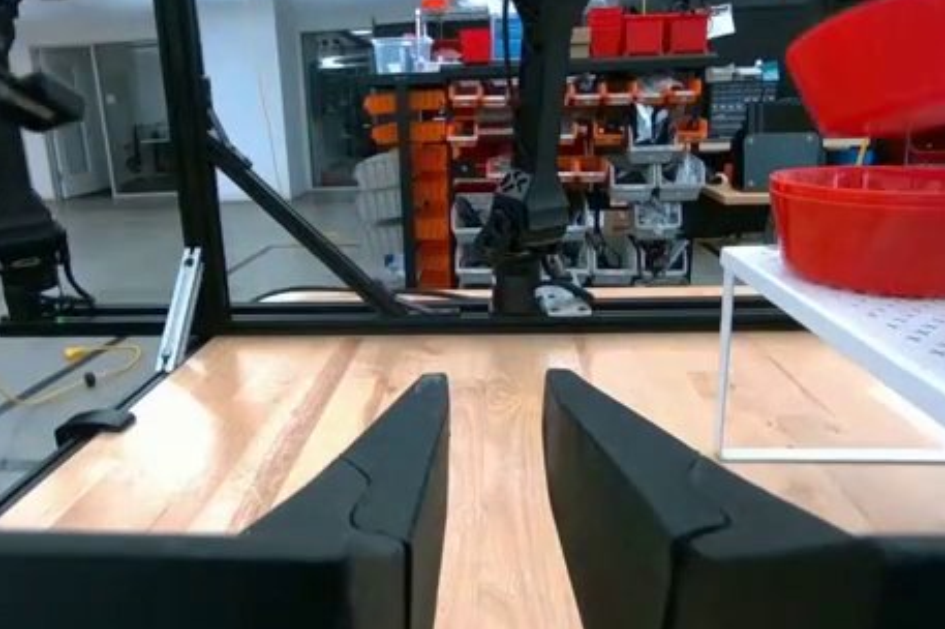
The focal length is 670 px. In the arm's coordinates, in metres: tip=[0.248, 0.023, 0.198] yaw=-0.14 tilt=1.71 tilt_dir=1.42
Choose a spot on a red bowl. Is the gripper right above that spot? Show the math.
Red bowl: pixel (873, 249)
Spot straight below the gripper: below the image
Offset right in the image ~ 0.204 m
Offset up in the image ~ 0.209 m
Image right, in the arm's axes = (cos(yaw), sin(yaw)) = (cos(-0.14), sin(-0.14)) = (0.990, -0.140)
Image up, in the arm's axes = (-sin(yaw), cos(yaw)) = (0.140, 0.990)
Move = offset right * image right + offset up * image up = 0.204 * (0.990, -0.140) + 0.209 * (0.140, 0.990) = (0.231, 0.178) m
New position = tip + move = (0.248, 0.023) + (0.231, 0.178) = (0.479, 0.201) m
Length of the move = sqrt(0.231**2 + 0.178**2) = 0.292 m
Lined up (within 0.02 m)? 0.292 >= 0.02, so no
